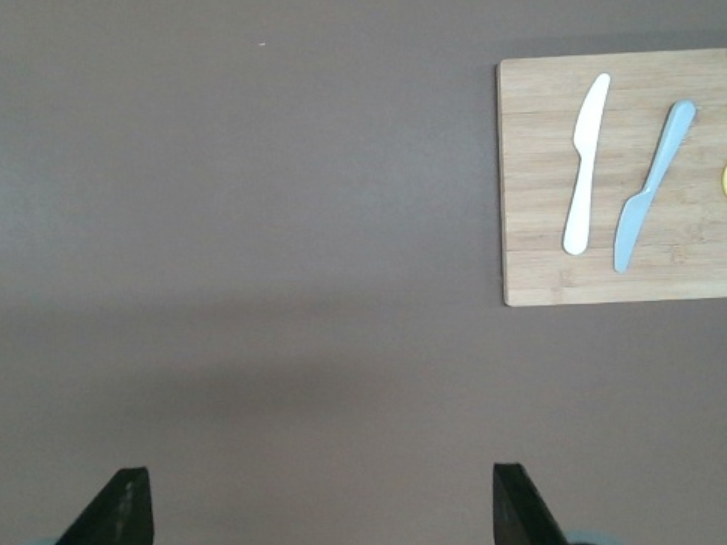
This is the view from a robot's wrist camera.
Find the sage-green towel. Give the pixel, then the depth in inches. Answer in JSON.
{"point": null, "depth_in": null}
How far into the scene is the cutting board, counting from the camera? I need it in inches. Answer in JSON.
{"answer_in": 22.3}
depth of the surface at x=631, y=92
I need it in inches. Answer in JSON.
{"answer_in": 21.7}
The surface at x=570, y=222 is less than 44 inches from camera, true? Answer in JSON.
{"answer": true}
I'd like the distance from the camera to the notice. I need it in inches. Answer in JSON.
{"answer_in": null}
